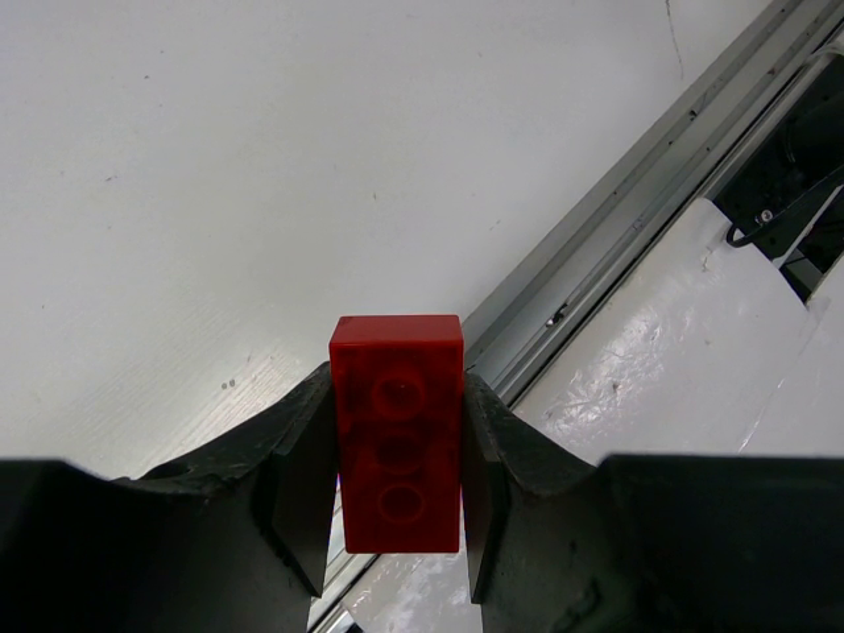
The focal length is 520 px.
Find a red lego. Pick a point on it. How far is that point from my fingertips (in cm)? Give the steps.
Where the fingertips would meet: at (400, 379), depth ≈ 14.9 cm
Red lego: at (394, 396), depth ≈ 12.6 cm
Ahead = object depth − fingertip depth = 12.6 − 14.9 = -2.3 cm
Right of the fingertips ≈ -0.1 cm
Down from the fingertips ≈ 0.2 cm
Total distance = √(ahead² + right² + down²) = √((-2.3)² + (-0.1)² + 0.2²) = 2.3 cm
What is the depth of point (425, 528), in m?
0.138
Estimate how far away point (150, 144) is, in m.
0.352
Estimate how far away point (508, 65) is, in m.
0.406
